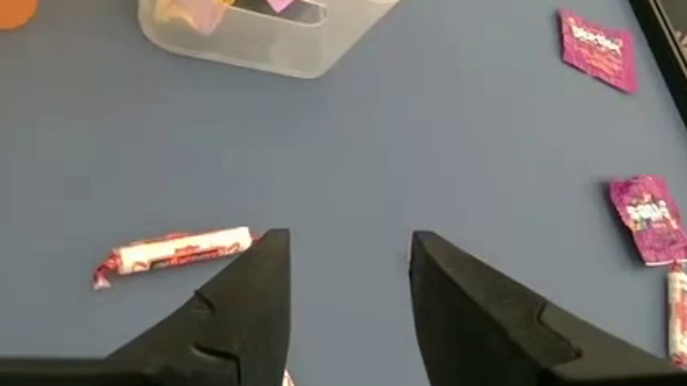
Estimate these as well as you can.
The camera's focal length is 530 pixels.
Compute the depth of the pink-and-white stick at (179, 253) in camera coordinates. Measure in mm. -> 246 mm.
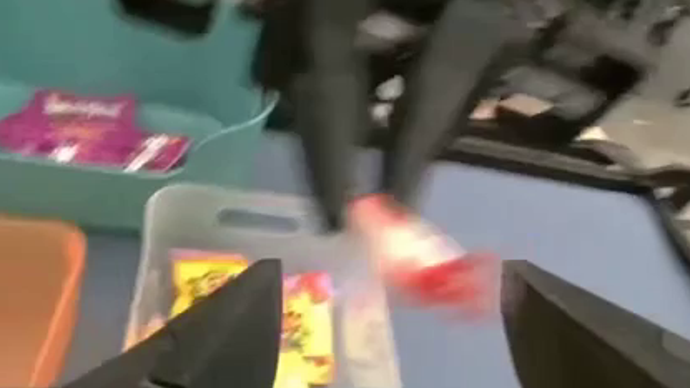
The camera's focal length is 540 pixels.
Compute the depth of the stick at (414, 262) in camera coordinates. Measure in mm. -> 112 mm.
